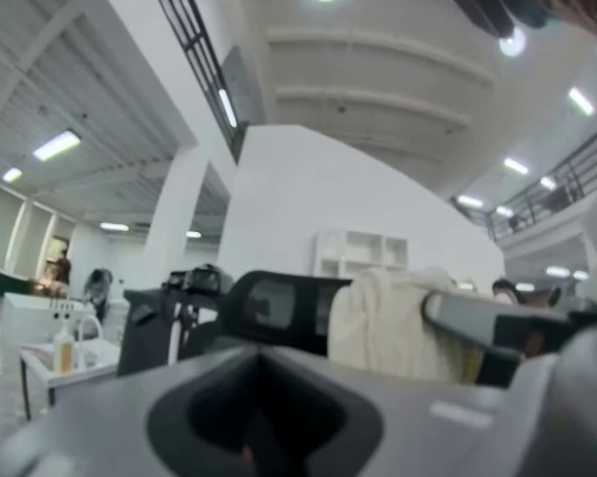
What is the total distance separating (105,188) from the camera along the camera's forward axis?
249.4 cm

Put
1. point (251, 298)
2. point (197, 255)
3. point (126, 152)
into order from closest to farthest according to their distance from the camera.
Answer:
point (251, 298) → point (126, 152) → point (197, 255)

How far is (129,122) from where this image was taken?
138.5 centimetres

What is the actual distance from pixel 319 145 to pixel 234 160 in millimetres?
1280

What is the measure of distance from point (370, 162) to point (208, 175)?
7.167 ft

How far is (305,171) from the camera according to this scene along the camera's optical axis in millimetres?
2597

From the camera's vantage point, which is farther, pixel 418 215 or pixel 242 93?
pixel 242 93

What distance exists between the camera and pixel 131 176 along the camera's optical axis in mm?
2013

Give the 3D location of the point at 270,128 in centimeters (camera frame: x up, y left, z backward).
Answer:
(174.2, 38.4, -287.1)

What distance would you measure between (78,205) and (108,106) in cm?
400.6

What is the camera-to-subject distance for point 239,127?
2904mm

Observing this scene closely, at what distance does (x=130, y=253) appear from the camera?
13.703 feet

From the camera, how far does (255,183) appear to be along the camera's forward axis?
250.7 cm

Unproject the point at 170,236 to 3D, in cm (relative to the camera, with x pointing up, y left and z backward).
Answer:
(2.6, 94.8, -125.8)

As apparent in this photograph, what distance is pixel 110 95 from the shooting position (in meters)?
1.04

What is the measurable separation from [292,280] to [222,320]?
193 millimetres

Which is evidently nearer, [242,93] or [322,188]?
[322,188]

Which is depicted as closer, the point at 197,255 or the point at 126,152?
the point at 126,152

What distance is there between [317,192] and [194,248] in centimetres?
325.7

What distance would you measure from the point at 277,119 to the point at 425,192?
423.5 centimetres

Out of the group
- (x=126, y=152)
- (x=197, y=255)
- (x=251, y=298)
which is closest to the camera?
(x=251, y=298)

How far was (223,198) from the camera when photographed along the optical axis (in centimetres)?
251.6

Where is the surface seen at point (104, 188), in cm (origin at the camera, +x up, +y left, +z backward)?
(103.2, 353.6, -249.3)
